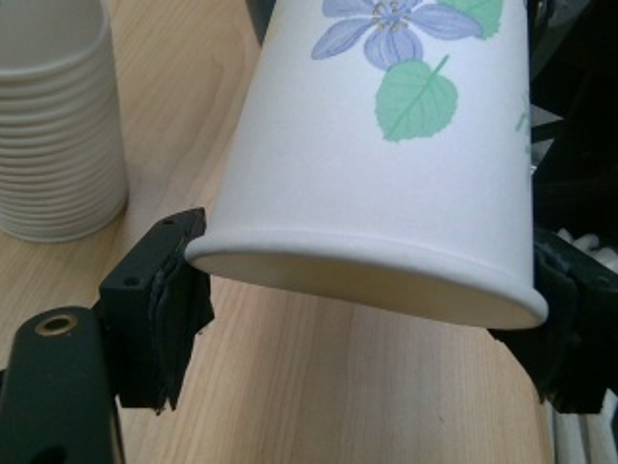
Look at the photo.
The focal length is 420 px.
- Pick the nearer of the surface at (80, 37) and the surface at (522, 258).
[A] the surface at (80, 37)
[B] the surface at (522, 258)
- B
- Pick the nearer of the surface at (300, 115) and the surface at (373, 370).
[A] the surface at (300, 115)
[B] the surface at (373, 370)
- A
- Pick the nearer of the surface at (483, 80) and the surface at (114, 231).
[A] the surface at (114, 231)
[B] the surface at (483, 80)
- B
